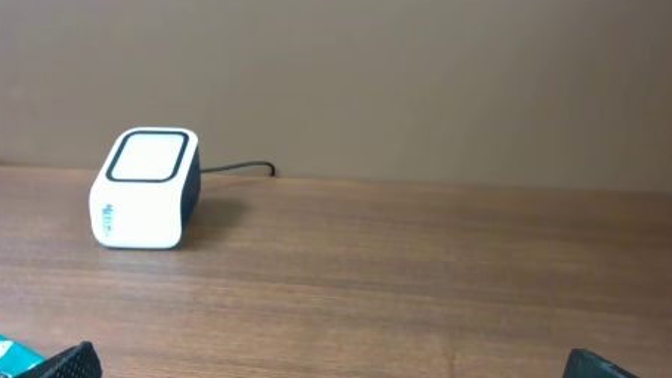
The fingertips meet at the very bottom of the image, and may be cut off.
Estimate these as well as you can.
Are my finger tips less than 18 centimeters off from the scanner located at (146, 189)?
No.

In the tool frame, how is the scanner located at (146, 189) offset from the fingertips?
17.9 centimeters to the left, 11.5 centimeters down, 34.7 centimeters forward.

